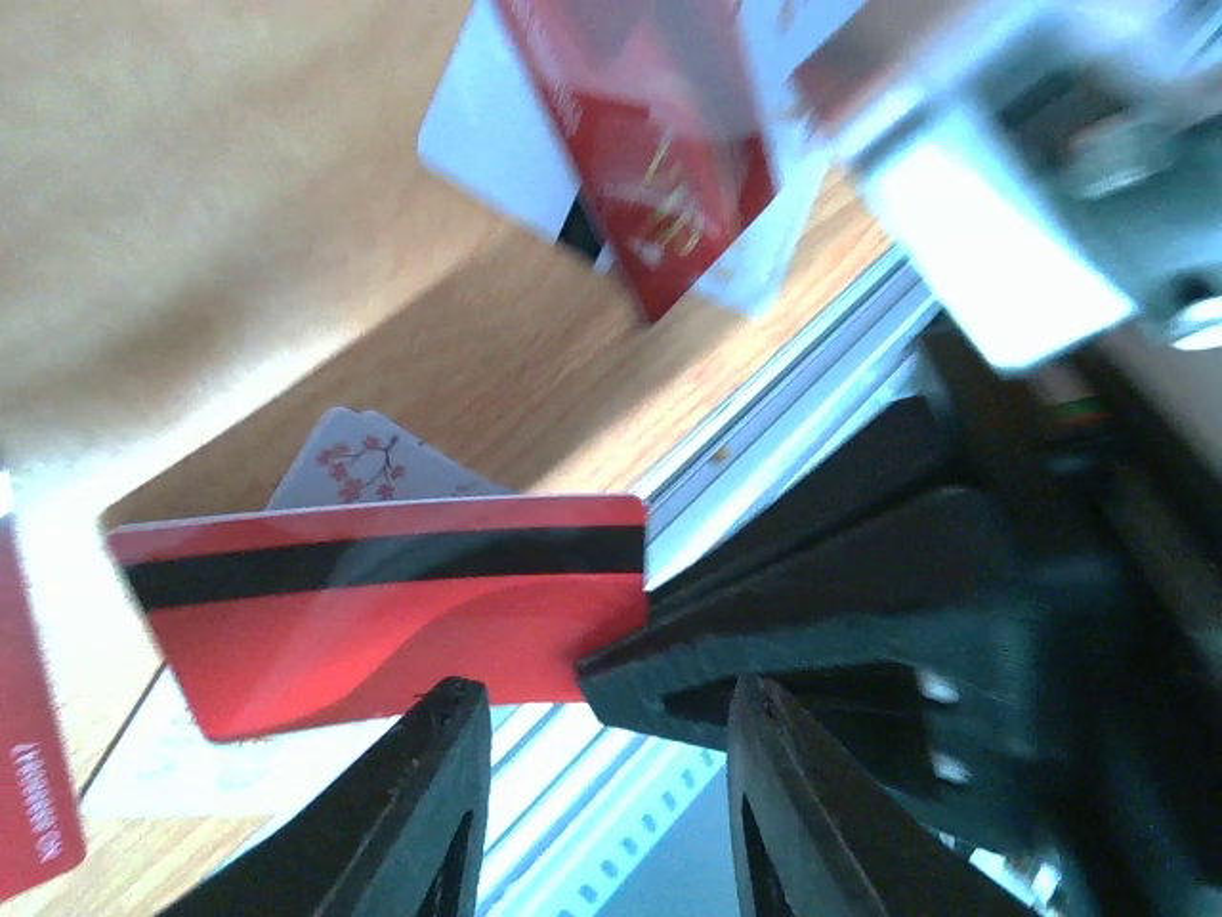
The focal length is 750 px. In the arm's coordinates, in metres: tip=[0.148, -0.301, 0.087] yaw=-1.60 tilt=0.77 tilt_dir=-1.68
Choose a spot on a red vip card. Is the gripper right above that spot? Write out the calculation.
Red vip card: pixel (302, 619)
Where the gripper would land: (443, 578)
Offset right in the picture ≈ -0.020 m
Offset up in the picture ≈ -0.006 m
Picture right, in the arm's axes = (cos(yaw), sin(yaw)) = (cos(-1.60), sin(-1.60)) = (-0.029, -1.000)
Picture up, in the arm's axes = (-sin(yaw), cos(yaw)) = (1.000, -0.029)
Move = offset right × picture right + offset up × picture up = -0.020 × (-0.029, -1.000) + (-0.006) × (1.000, -0.029) = (-0.005, 0.020) m
Target = tip + move = (0.148, -0.301) + (-0.005, 0.020) = (0.143, -0.281) m
Distance to move = √((-0.005)² + 0.020²) = 0.021 m
Lined up (within 0.02 m)? 0.021 ≥ 0.02, so no
